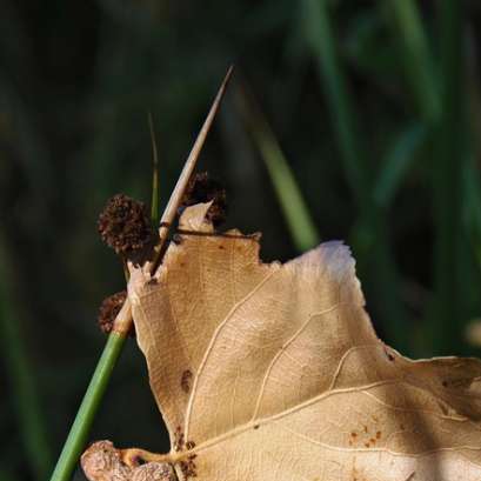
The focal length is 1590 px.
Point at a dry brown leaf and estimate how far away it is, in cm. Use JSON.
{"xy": [308, 434], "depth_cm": 24.9}
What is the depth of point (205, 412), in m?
0.250
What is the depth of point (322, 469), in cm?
25.0
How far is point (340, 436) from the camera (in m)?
0.249
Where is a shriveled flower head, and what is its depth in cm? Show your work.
Pixel: (127, 228)
Endpoints: (111, 199), (145, 260)
Span in the image = √((145 - 111)² + (260 - 199)²) = 70 px
Physical span ≈ 1.0 cm
Distance from the camera = focal length × physical span / span in the image = 1590 × 1.0 / 70 = 22.7 cm
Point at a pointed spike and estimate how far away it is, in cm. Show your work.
Pixel: (175, 200)
Endpoints: (119, 334), (232, 66)
Span in the image = √((232 - 119)² + (334 - 66)²) = 291 px
Physical span ≈ 4.3 cm
Distance from the camera = focal length × physical span / span in the image = 1590 × 4.3 / 291 = 23.5 cm
